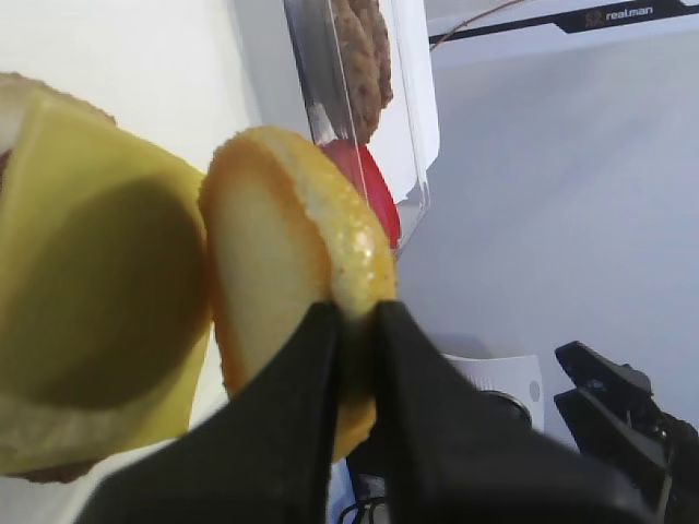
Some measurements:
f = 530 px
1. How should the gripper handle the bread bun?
Grip it gently by its edges so that it doesn't get squashed.
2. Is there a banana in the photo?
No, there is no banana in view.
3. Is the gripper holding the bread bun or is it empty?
Holding the bun
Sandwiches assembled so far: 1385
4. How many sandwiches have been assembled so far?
So far, 1385 sandwiches have been assembled.
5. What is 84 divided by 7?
12
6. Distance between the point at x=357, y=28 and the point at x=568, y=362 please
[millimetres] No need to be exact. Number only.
298
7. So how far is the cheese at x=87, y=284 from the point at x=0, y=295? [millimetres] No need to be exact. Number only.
22
